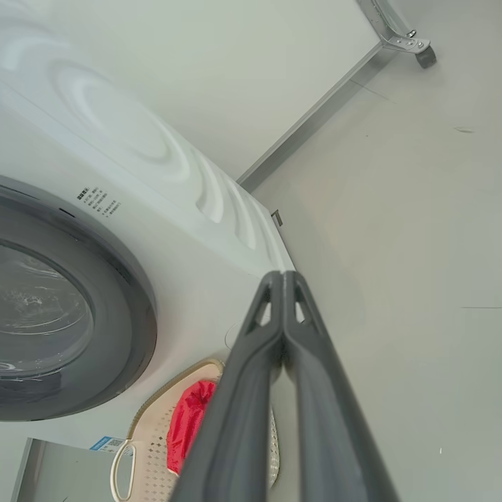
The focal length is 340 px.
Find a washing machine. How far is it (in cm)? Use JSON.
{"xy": [51, 252], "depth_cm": 40.8}
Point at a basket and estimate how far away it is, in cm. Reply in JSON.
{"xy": [154, 480], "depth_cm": 59.7}
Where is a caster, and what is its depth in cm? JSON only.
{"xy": [427, 58], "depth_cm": 72.6}
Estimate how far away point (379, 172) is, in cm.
68.8
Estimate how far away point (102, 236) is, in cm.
41.2
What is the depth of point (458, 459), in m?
0.36
